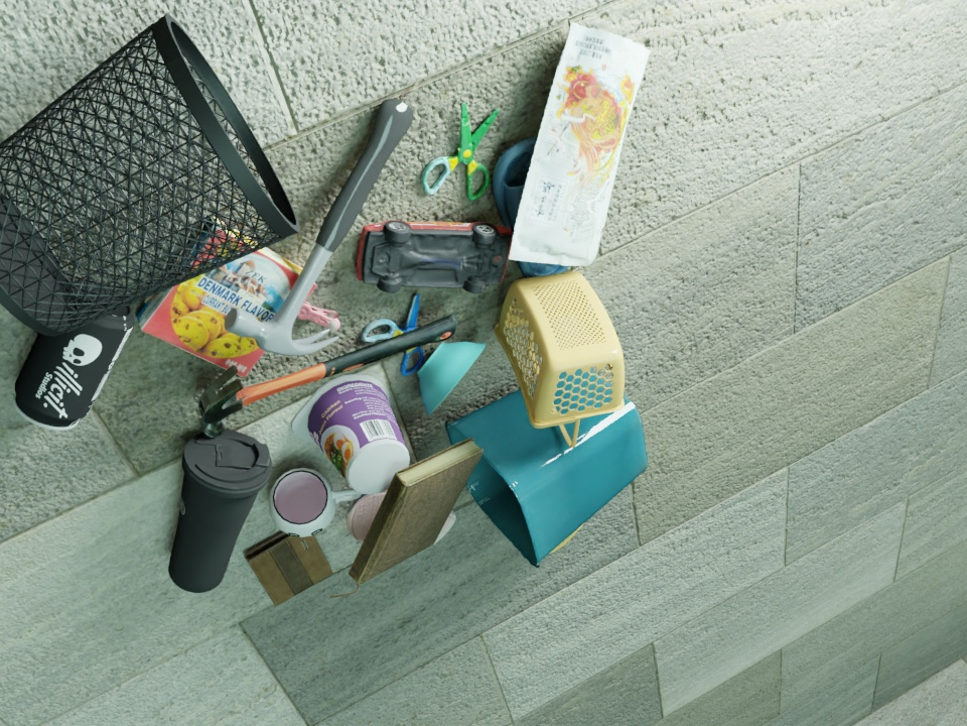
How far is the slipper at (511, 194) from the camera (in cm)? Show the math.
Edge pixels: (509, 147), (542, 276)
Real span across the line of sight ~ 16.4 cm
Span in the image = sqrt((542 - 509)**2 + (276 - 147)**2) = 133 px
Focal length ~ 920 px
Distance from the camera = focal length * real span / span in the image = 920 * 16.4 / 133 = 113.4 cm
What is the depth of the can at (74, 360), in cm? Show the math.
Edge pixels: (124, 307), (59, 429)
Real span across the line of sight ~ 14.5 cm
Span in the image = sqrt((124 - 59)**2 + (429 - 307)**2) = 138 px
Distance from the camera = focal length * real span / span in the image = 920 * 14.5 / 138 = 96.7 cm
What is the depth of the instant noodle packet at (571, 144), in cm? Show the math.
Edge pixels: (608, 32), (548, 263)
Real span across the line of sight ~ 28.1 cm
Span in the image = sqrt((608 - 548)**2 + (263 - 32)**2) = 239 px
Distance from the camera = focal length * real span / span in the image = 920 * 28.1 / 239 = 108.2 cm
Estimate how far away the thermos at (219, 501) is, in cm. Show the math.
Edge pixels: (227, 430), (207, 591)
Real span across the line of sight ~ 20.5 cm
Span in the image = sqrt((227 - 207)**2 + (591 - 430)**2) = 162 px
Distance from the camera = focal length * real span / span in the image = 920 * 20.5 / 162 = 116.4 cm
